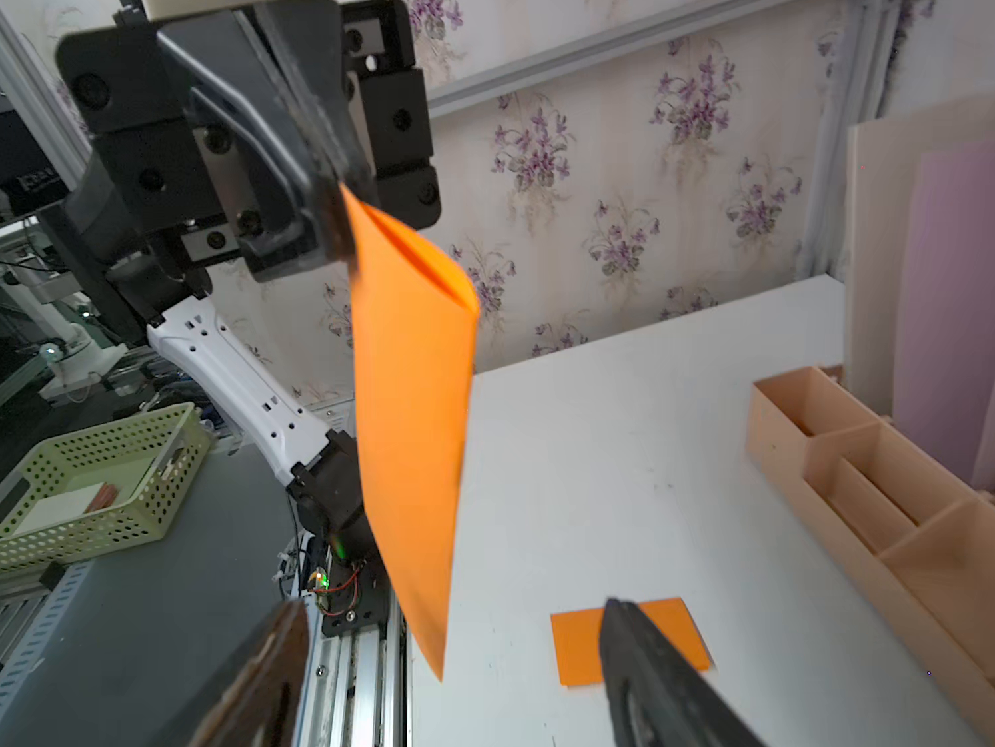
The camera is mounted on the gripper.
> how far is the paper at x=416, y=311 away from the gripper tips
0.066 metres
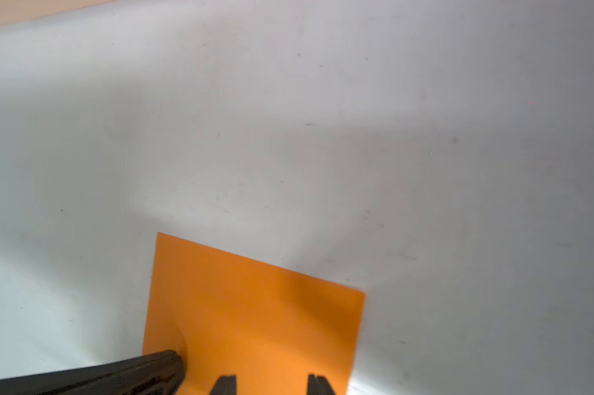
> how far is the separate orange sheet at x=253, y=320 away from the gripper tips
0.046 metres
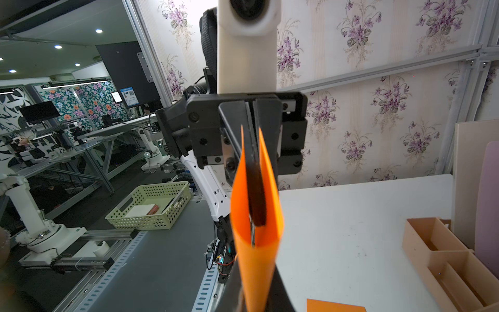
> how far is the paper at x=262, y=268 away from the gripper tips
0.043 metres
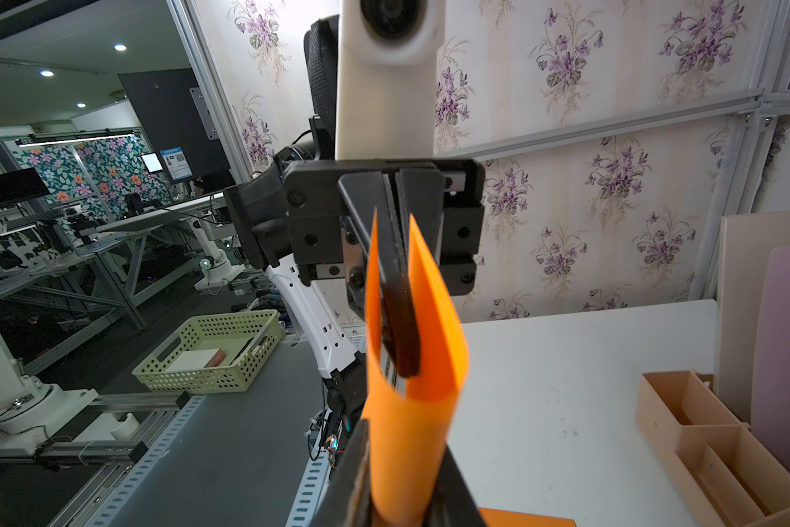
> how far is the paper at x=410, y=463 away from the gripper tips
0.039 metres
